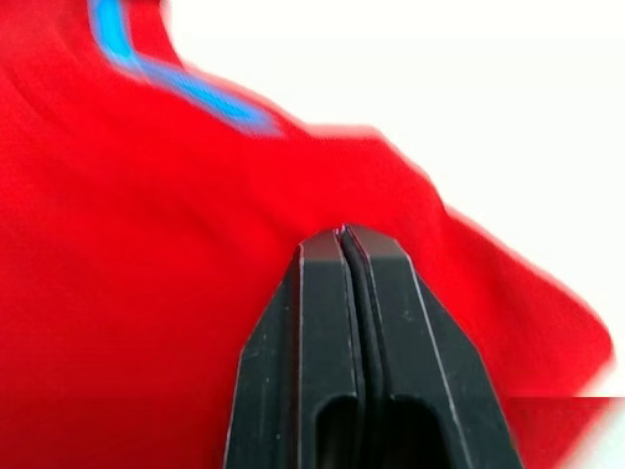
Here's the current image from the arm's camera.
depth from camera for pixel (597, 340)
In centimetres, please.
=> Roughly 8.7 cm.
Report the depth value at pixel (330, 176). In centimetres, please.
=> That's 11.0 cm.
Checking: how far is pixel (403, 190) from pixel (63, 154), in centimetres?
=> approx 7.8 cm
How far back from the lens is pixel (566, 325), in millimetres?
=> Pixel (566, 325) sits about 89 mm away.
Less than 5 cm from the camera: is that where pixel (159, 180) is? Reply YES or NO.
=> NO
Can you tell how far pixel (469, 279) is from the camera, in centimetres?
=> That's 10.1 cm.
